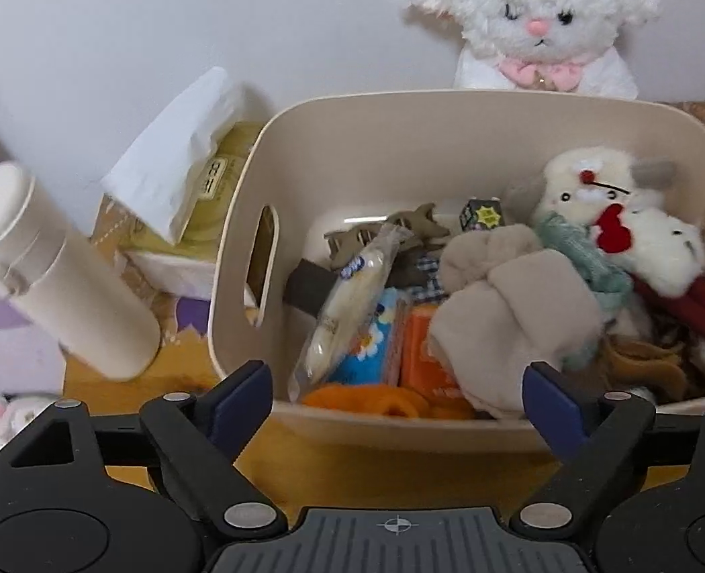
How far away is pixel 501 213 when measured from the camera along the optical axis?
1.077 ft

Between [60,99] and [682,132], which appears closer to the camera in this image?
[682,132]

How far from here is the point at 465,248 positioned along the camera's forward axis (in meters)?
0.277

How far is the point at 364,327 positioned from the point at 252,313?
65mm

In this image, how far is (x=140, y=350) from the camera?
13.58 inches

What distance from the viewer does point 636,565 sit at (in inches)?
1.95

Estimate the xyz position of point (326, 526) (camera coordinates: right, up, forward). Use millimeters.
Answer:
(-4, -32, 63)

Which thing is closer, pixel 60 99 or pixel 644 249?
pixel 644 249

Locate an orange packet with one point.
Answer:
(424, 355)

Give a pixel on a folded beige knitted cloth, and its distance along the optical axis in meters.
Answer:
[508, 328], 0.241 meters

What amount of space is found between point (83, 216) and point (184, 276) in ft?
0.816

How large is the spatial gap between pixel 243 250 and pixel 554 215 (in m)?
0.173

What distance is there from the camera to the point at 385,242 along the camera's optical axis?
32.3cm

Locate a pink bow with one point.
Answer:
(565,77)

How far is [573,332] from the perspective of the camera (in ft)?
0.765

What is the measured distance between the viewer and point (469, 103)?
293mm

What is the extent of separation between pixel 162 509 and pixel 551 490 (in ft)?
0.187

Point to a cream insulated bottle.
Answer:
[58,281]

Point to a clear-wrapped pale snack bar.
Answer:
[347, 301]

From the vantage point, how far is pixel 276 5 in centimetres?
34.1

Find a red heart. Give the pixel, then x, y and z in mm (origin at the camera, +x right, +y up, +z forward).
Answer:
(611,231), at (146, 31, 264)

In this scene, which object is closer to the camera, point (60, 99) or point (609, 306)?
point (609, 306)

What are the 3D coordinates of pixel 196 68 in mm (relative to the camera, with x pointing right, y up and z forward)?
(-130, 177, 381)
